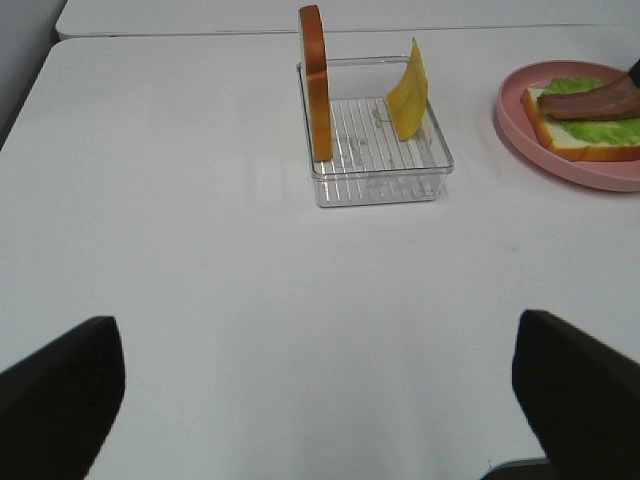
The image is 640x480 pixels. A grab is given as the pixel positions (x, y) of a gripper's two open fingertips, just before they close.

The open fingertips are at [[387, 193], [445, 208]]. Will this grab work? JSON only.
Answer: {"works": false, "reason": "finger_hits_object"}

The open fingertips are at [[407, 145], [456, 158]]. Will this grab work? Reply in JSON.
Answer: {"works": true}

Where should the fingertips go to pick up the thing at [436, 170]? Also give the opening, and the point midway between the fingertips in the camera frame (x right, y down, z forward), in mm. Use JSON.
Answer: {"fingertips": [[415, 155], [457, 170]], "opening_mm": 40, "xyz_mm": [99, -72, 539]}

